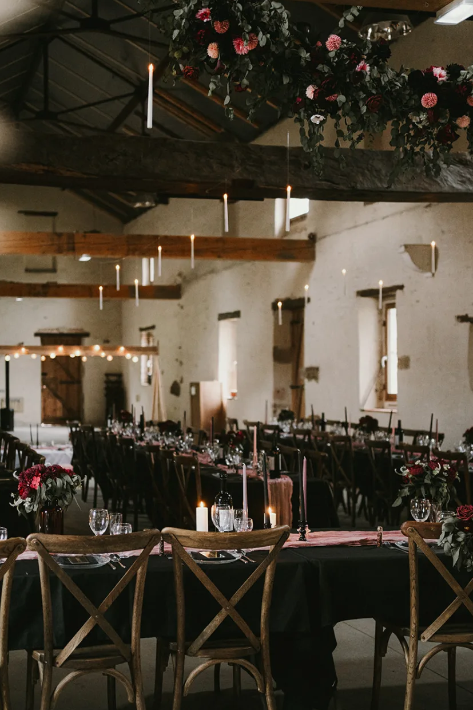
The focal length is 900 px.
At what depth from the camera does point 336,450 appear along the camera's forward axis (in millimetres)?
9432

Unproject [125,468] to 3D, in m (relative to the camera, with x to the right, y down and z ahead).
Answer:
(-1.17, 1.19, 9.49)

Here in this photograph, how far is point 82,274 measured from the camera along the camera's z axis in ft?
76.1

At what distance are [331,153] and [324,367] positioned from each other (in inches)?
242

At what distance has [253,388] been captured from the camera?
15.5m

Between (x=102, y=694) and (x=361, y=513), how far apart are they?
599 cm

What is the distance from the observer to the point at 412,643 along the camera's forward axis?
365 centimetres

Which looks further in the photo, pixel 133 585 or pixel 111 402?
pixel 111 402

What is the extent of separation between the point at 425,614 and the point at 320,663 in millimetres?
504

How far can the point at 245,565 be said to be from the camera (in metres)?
3.68

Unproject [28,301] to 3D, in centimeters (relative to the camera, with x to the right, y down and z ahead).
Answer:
(-534, -138, 2313)

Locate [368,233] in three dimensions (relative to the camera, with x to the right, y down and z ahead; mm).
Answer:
(1770, -1627, 12081)

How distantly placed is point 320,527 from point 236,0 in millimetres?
4712

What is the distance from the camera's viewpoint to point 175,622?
3.60 m

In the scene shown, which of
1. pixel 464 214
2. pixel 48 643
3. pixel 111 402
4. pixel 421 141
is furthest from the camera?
pixel 111 402

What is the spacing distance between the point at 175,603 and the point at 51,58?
13834mm

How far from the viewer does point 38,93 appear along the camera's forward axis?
17976mm

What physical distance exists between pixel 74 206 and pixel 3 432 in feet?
41.5

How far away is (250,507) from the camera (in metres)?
7.20

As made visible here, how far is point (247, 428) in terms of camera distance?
47.9 feet

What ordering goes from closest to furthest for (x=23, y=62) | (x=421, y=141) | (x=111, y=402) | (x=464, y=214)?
1. (x=421, y=141)
2. (x=464, y=214)
3. (x=23, y=62)
4. (x=111, y=402)

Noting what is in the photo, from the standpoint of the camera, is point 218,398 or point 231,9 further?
point 218,398
